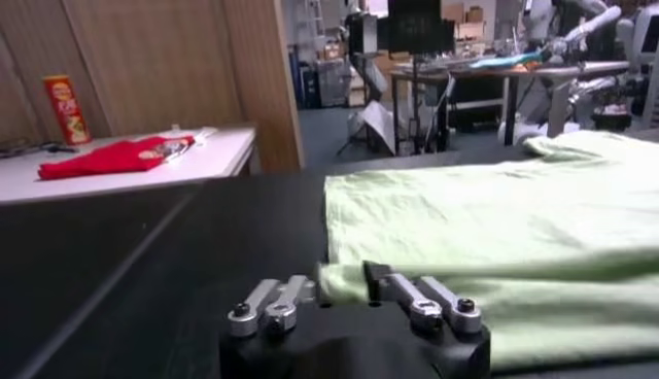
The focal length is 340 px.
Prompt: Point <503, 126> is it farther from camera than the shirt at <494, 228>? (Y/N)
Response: Y

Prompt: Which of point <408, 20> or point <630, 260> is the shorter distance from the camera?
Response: point <630, 260>

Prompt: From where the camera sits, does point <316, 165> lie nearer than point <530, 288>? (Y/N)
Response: N

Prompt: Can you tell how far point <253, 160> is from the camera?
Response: 112.8 centimetres

